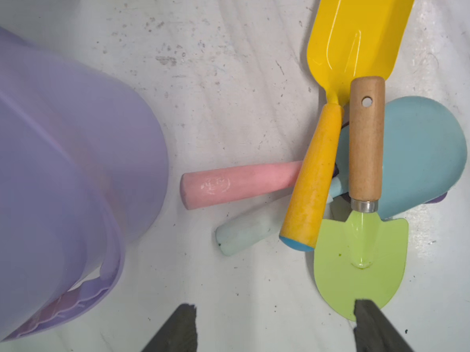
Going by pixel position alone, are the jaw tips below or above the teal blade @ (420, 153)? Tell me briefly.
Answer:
The jaw tips appear below the teal blade @ (420, 153) in the picture.
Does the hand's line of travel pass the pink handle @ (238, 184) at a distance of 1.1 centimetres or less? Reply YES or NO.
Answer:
NO
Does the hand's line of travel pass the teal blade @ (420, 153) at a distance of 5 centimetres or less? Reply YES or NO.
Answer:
NO
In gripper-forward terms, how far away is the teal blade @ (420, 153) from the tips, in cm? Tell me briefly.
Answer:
Along the tool axis, the teal blade @ (420, 153) sits beyond the tool tip by 11.0 centimetres.
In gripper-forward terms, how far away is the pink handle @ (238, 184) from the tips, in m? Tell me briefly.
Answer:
The approach depth from the fingertips to the pink handle @ (238, 184) is about 0.100 metres.
